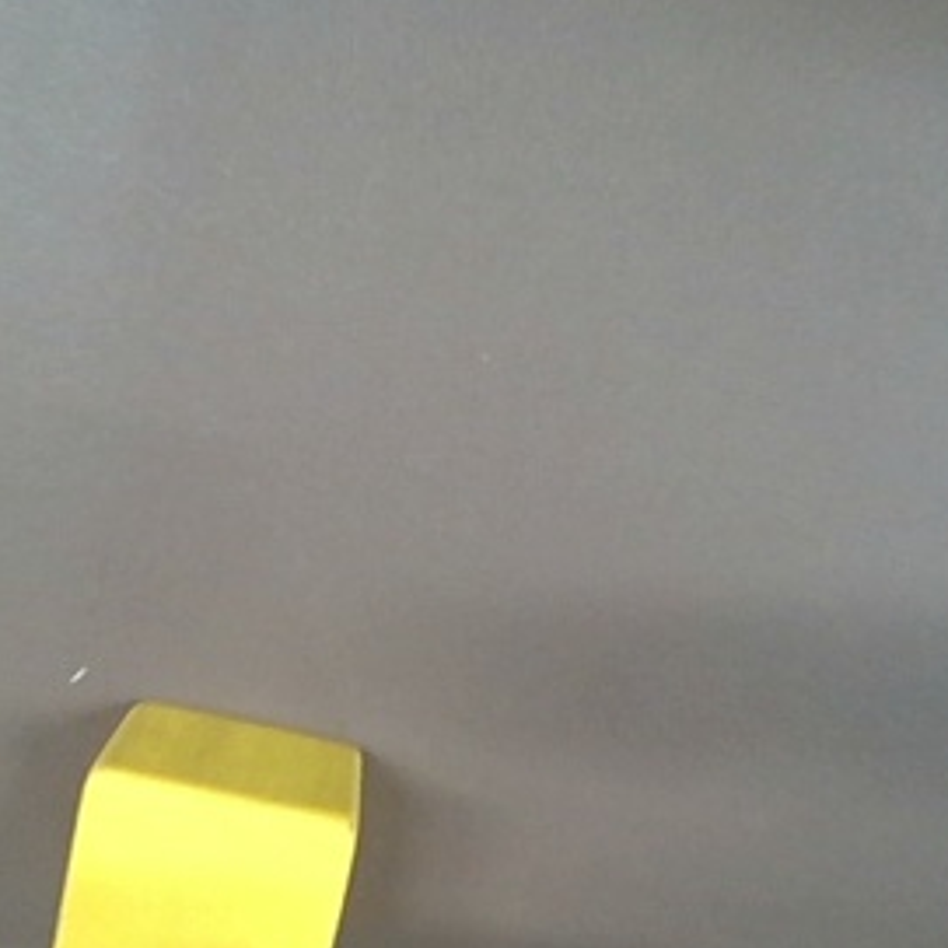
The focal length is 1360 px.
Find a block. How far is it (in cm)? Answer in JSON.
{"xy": [208, 886], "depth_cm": 24.2}
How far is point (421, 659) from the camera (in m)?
0.281
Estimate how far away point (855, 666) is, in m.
0.278
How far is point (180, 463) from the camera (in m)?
0.273
